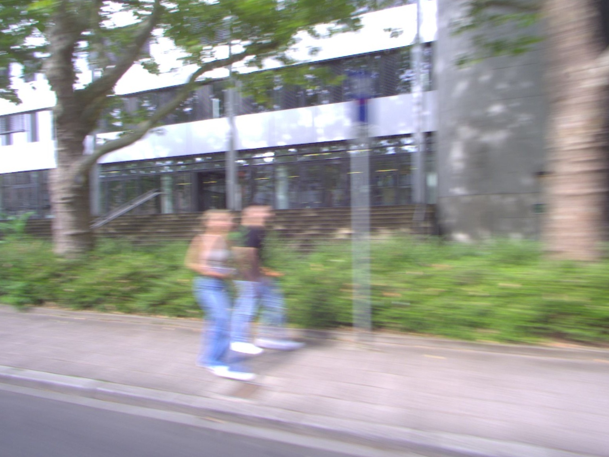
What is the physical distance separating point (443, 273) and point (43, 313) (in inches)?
263

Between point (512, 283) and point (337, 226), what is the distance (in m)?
8.32

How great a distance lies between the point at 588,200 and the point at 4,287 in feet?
30.8

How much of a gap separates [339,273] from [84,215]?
17.6 feet

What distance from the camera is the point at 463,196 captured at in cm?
1200

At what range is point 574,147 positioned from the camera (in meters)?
4.44

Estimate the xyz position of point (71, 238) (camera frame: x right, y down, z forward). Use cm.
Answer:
(-453, 18, 779)

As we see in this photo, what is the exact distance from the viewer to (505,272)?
16.9 ft

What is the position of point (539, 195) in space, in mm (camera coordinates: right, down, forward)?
(6853, -906, 11093)

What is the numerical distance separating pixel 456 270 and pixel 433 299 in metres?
0.66

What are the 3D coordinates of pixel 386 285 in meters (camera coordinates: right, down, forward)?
(1.15, 0.76, 5.36)

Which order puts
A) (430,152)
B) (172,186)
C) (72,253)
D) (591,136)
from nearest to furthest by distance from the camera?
(591,136) < (72,253) < (430,152) < (172,186)

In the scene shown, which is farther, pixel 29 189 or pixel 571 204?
pixel 29 189

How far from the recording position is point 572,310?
154 inches

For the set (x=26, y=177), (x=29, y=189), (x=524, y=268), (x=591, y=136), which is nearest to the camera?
(x=591, y=136)

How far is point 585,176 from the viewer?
4.43m

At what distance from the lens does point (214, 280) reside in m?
4.03

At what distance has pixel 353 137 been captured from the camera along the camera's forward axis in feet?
15.3

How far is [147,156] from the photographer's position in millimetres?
22655

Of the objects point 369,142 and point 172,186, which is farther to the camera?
point 172,186

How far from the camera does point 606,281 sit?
4.15 m

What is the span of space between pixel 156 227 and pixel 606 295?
14.8 metres
